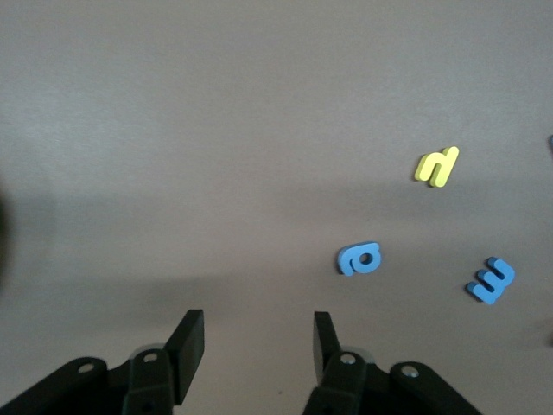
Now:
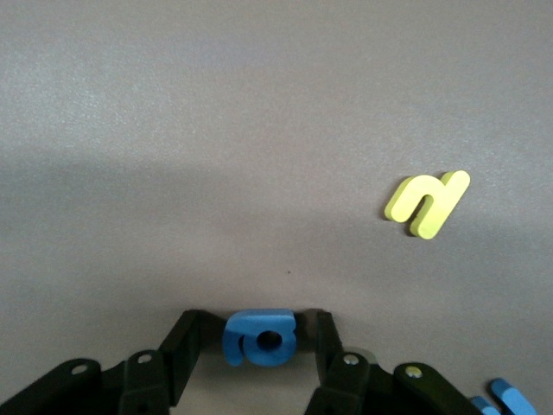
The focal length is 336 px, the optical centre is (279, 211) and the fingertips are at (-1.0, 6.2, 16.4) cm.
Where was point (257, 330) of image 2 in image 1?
[359, 254]
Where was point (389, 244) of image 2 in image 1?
[420, 193]
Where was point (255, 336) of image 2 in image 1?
[358, 257]
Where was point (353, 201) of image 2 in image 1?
[396, 173]
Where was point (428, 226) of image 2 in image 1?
[440, 180]
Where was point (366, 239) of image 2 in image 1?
[407, 193]
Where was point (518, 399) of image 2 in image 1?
[503, 265]
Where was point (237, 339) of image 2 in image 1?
[348, 261]
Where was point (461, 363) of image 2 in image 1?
[469, 253]
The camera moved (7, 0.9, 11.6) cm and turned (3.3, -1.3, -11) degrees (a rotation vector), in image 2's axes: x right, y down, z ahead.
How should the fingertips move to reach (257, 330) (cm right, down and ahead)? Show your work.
Same point in image 1: (359, 254)
Lens distortion: small
With the camera's turn undone = (359, 254) rotated by (-3.3, 1.3, 11) degrees = (356, 290)
Disparity in x = 356 - 257 = 99 px
Pixels from centre = 356 - 279 = 77 px
Depth = (focal length · move right - pixels from centre · move ahead) / disparity = (336 · 7 - 77 · 11.6) / 99 = (2352 - 893.2) / 99 = 1458.8 / 99 = 14.7 cm
Right of the camera = (x - centre x) · depth / focal length = (257 - 279) · 14.7 / 336 = -1.0 cm
Down from the camera = (y - centre y) · depth / focal length = (330 - 211) · 14.7 / 336 = 5.2 cm
Offset = (right, down, depth) - fingertips = (-1.0, 5.2, 14.7) - (-1.0, 6.2, 16.4) = (0.0, -1.0, -1.7) cm
Would closing now pinch that exact spot? maybe
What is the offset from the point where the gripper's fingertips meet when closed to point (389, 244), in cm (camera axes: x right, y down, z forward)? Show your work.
Same point in image 1: (420, 193)
Lens distortion: small
With the camera's turn undone = (420, 193) rotated by (-3.3, 1.3, 11) degrees = (428, 240)
Disparity in x = 428 - 389 = 39 px
Pixels from centre = 428 - 279 = 149 px
Depth = (focal length · move right - pixels from centre · move ahead) / disparity = (336 · 7 - 149 · 11.6) / 39 = (2352 - 1728.4) / 39 = 623.6 / 39 = 16.0 cm
Right of the camera = (x - centre x) · depth / focal length = (389 - 279) · 16.0 / 336 = 5.2 cm
Down from the camera = (y - centre y) · depth / focal length = (244 - 211) · 16.0 / 336 = 1.6 cm
Offset = (right, down, depth) - fingertips = (5.2, 1.6, 16.0) - (-1.0, 6.2, 16.4) = (6.2, -4.6, -0.4) cm
Would closing now pinch that exact spot? no
